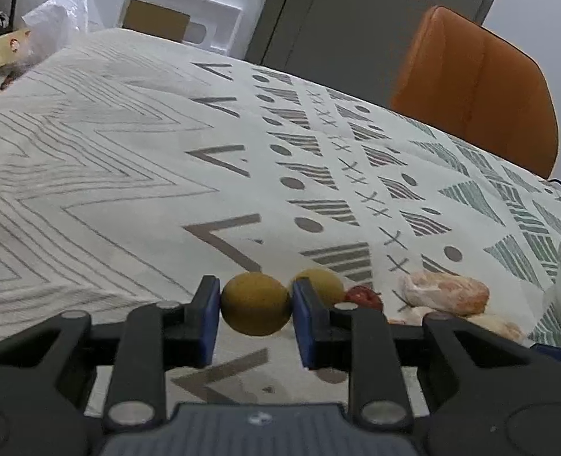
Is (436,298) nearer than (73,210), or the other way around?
(73,210)

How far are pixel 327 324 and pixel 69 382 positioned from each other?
6.3cm

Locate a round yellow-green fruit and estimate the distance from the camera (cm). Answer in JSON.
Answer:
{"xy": [255, 304], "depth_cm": 13.3}

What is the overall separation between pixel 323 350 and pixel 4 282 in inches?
5.35

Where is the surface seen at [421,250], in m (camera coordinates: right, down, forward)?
(0.097, 0.017, 0.287)

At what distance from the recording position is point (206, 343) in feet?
0.331

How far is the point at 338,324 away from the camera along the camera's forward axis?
0.355 feet

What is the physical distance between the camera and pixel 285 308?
0.136 metres

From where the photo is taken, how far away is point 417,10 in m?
1.501

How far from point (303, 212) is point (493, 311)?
150 millimetres

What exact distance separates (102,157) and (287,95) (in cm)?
23.3

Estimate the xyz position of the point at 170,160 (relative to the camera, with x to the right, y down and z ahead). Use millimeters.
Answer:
(-70, -42, 265)

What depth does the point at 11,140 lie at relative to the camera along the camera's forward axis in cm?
21.5

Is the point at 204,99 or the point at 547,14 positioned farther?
the point at 547,14

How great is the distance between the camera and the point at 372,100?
173.7 cm

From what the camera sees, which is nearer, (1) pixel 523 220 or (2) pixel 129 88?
(2) pixel 129 88

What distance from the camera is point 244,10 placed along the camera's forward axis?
1.466m

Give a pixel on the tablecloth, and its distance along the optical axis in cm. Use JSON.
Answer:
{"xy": [78, 169], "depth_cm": 22.0}

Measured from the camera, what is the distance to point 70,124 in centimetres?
25.2
